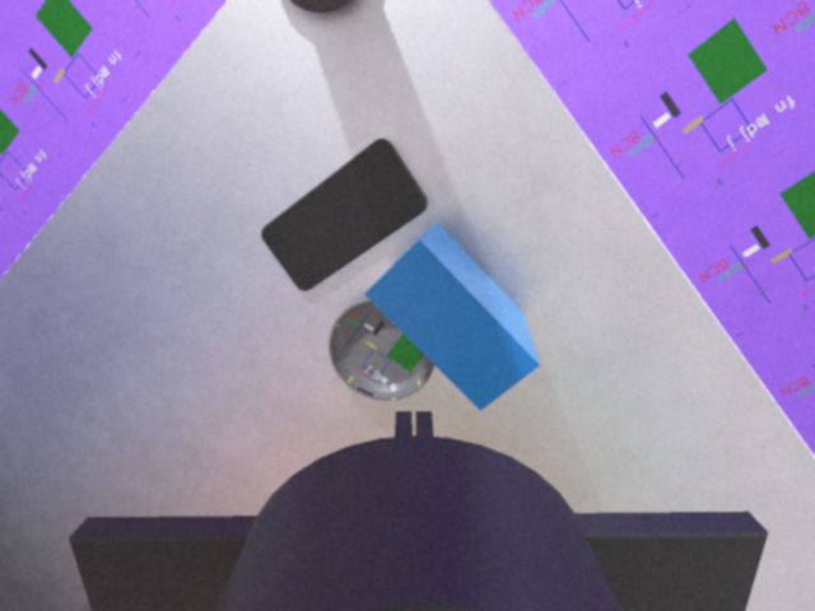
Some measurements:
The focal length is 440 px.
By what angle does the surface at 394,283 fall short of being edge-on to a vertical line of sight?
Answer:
About 90 deg.
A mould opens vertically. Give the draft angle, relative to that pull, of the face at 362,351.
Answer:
About 90 deg.
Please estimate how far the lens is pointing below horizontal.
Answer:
About 71 deg.
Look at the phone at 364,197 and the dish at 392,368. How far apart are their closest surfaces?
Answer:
About 0.035 m.
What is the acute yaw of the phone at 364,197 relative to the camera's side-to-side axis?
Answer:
About 34 deg.
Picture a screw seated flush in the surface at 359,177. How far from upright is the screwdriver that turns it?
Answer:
About 0 deg.
